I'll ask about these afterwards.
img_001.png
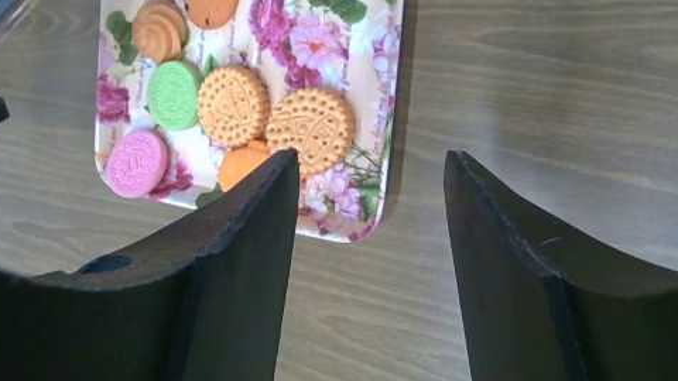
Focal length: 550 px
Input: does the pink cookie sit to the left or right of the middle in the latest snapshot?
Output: Left
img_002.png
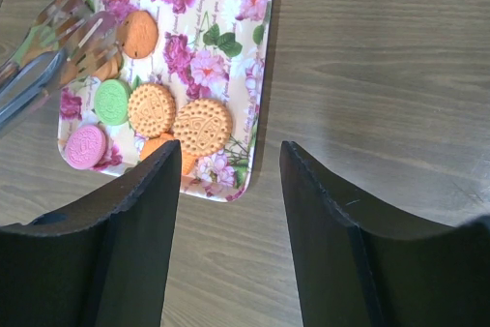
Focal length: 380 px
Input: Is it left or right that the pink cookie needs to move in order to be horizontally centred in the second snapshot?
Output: Right
